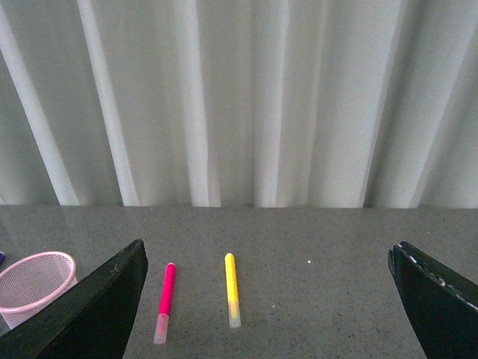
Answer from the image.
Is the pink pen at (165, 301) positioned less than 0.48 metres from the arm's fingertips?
Yes.
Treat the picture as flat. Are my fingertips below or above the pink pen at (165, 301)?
The fingertips appear above the pink pen at (165, 301) in the picture.
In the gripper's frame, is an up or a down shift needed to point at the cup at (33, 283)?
You'd move down.
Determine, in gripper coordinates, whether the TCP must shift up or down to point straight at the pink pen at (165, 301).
Shift down.
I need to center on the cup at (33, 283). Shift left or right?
The answer is left.
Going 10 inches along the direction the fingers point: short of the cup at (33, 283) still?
No.
